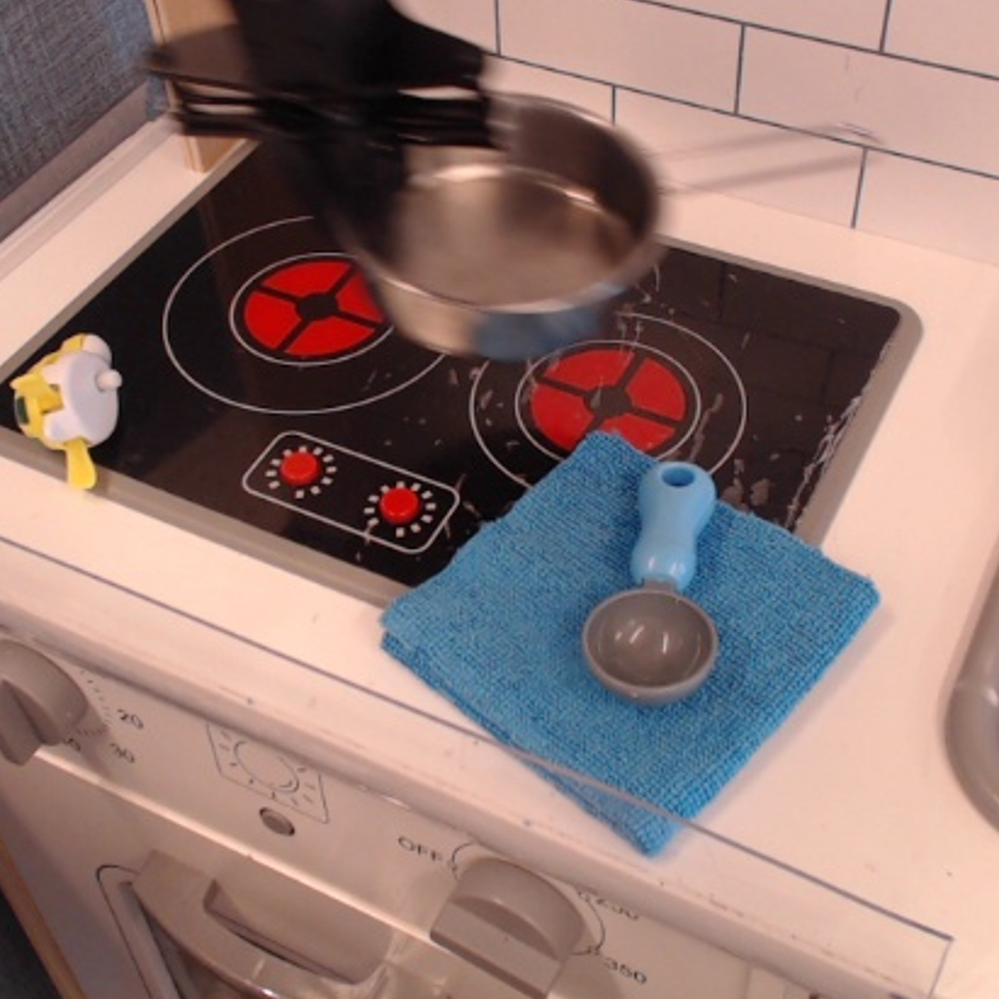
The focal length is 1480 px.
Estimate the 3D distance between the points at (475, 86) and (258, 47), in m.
0.060
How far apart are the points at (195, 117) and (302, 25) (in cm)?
6.4
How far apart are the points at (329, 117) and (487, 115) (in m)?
0.047
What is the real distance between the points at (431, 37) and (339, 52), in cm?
3.0
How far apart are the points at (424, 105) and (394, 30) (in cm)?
2.3
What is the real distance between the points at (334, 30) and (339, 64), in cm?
1.1
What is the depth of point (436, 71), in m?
0.411
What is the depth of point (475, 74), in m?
0.408
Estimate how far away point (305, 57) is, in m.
0.405
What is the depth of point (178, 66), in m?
0.425
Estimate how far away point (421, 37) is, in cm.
41.9
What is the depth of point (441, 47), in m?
0.416
